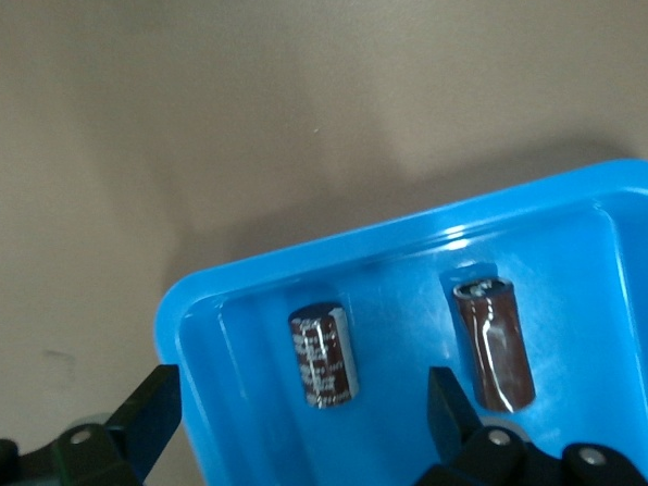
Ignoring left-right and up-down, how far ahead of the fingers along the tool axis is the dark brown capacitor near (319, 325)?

4.2 cm

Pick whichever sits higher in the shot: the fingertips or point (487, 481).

the fingertips

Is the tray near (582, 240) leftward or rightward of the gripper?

right

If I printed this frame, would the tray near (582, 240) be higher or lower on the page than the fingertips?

higher

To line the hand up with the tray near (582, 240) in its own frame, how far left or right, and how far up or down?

right 13.8 cm, then up 5.2 cm

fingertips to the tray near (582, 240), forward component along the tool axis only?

5.4 cm

